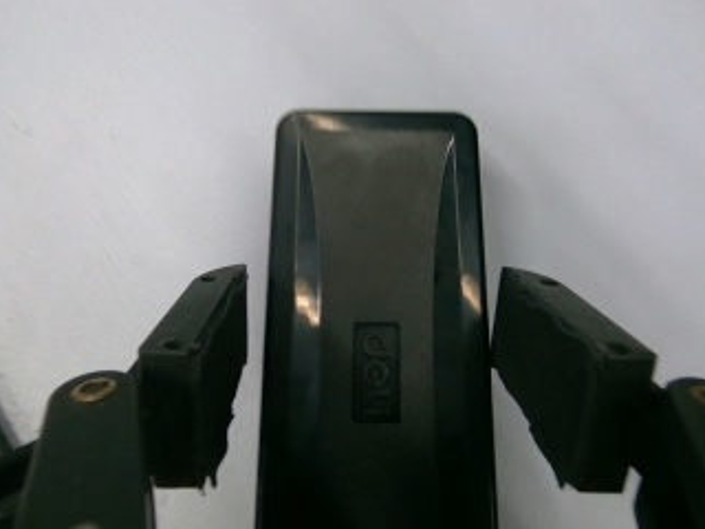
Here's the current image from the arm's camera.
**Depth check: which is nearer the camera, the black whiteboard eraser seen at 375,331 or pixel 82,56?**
the black whiteboard eraser seen at 375,331

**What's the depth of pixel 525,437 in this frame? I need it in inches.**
~5.0 inches

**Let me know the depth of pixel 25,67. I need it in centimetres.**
~14.9 centimetres

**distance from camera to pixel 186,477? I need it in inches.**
~2.6 inches

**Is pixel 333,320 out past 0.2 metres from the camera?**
no

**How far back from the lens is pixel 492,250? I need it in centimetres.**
~13.8 centimetres

